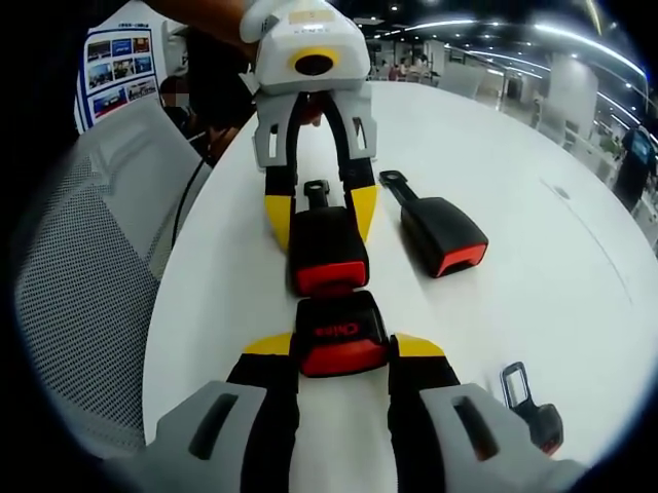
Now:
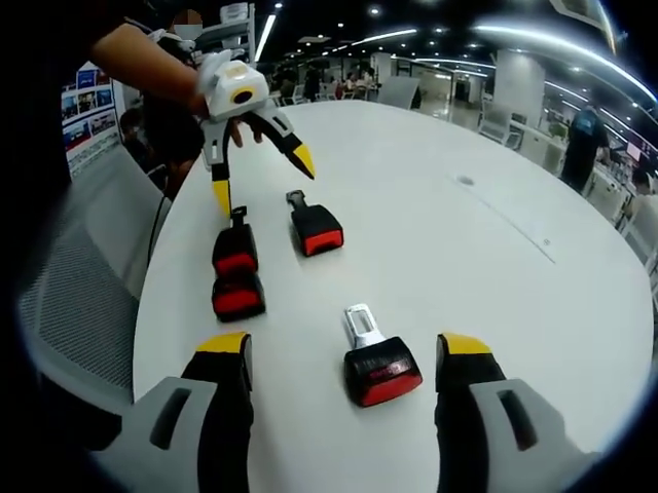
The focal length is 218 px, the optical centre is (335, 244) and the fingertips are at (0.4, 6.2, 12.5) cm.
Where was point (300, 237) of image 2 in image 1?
[433, 249]
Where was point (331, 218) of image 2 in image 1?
[471, 223]
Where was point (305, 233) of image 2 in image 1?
[441, 244]
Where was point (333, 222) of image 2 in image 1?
[476, 231]
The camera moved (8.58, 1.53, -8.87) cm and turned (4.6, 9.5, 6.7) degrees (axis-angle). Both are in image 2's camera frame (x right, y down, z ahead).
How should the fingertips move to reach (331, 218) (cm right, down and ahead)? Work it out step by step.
Match in image 1: (471, 223)
Lens distortion: too large to triangulate
Depth ≈ 25.7 cm
Right of the camera = (x - centre x) × depth / focal length = (331 - 335) × 25.7 / 218 = -0.5 cm
Down from the camera = (y - centre y) × depth / focal length = (218 - 244) × 25.7 / 218 = -3.1 cm
Offset = (right, down, depth) - fingertips = (-0.5, -3.1, 25.7) - (0.4, 6.2, 12.5) = (-0.9, -9.3, 13.2) cm
Is that point where the fingertips would close? no
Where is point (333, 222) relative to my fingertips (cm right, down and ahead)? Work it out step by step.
Match in image 1: (476, 231)
Lens distortion: too large to triangulate
Depth ≈ 25.1 cm
Right of the camera = (x - centre x) × depth / focal length = (333 - 335) × 25.1 / 218 = -0.2 cm
Down from the camera = (y - centre y) × depth / focal length = (222 - 244) × 25.1 / 218 = -2.5 cm
Offset = (right, down, depth) - fingertips = (-0.2, -2.5, 25.1) - (0.4, 6.2, 12.5) = (-0.6, -8.7, 12.6) cm
Is that point where the fingertips would close? no
